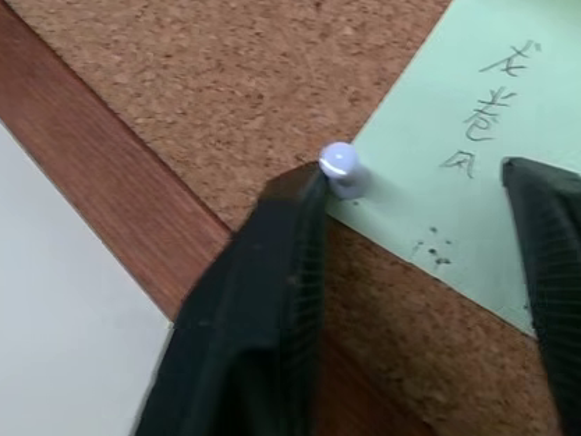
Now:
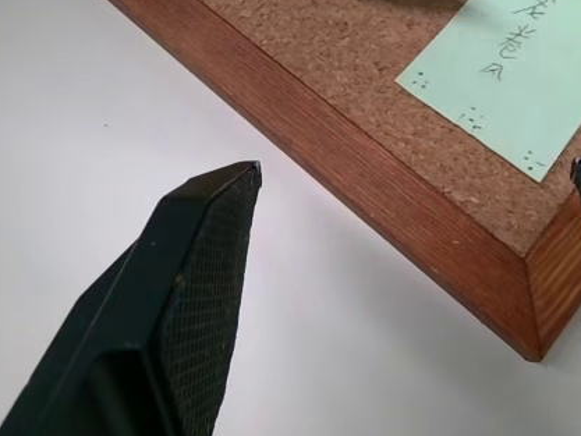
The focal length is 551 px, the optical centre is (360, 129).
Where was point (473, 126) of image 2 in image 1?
[436, 260]
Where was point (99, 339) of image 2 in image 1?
on the gripper
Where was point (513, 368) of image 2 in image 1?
out of view
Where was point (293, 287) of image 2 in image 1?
out of view
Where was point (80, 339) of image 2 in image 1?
on the gripper
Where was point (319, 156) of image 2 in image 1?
hidden
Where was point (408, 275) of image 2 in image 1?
out of view
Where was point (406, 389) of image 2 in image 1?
out of view
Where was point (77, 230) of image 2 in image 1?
out of view
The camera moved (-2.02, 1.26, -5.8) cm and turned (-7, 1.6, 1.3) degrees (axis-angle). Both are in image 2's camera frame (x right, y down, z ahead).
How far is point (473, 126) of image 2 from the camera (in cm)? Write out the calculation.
In image 1: (436, 260)
Lens distortion: small
With the camera's turn undone = (436, 260) rotated by (7, -1.6, -1.3) degrees = (421, 189)
Disparity in y = 189 - 126 = 63 px
Pixels from centre = 189 - 129 = 60 px
Depth = (focal length * move down - pixels from centre * move ahead) / disparity = (551 * 1.26 - 60 * (-5.8)) / 63 = (694.26 - (-348)) / 63 = 1042.26 / 63 = 16.5 cm
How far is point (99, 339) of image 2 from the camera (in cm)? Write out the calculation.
In image 1: it moves with the camera, so can't triangulate
Depth by eye ~ 5.8 cm
